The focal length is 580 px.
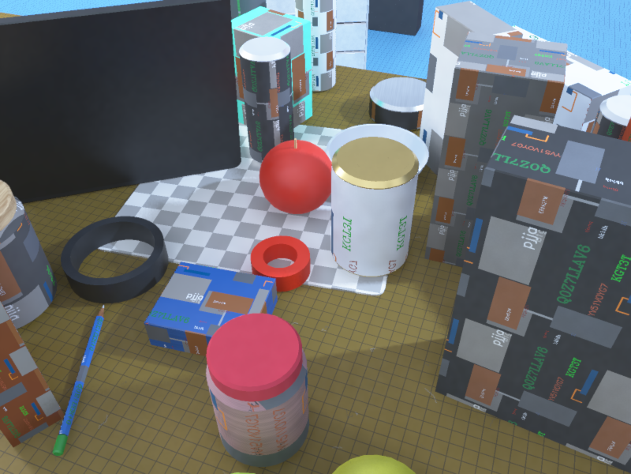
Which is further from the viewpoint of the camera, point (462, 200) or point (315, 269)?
point (315, 269)

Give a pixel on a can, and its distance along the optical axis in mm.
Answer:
[372,205], 479 mm

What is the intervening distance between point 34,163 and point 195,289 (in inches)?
9.15

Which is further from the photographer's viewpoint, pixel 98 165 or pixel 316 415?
pixel 98 165

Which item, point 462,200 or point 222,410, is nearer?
point 222,410

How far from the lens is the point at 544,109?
42.7 cm

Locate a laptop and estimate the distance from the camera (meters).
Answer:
(116, 96), 0.541 meters

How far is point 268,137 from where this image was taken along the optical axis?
645 mm

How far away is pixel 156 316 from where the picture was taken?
47.4 centimetres

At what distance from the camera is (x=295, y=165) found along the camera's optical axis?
56.2 cm

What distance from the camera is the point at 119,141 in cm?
59.0

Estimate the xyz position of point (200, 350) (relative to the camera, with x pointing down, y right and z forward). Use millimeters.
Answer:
(92, -94, 476)

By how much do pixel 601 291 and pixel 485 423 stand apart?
0.516 feet

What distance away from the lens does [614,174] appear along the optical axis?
11.95 inches

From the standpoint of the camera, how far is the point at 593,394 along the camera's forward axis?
0.374 m

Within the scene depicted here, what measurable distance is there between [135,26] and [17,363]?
11.04 inches

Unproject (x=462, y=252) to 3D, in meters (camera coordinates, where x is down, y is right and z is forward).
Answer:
(0.014, 0.136, 0.540)

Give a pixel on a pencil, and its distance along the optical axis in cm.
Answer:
(78, 386), 45.3 cm

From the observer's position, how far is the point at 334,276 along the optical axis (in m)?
0.544

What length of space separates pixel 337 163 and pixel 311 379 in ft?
0.583
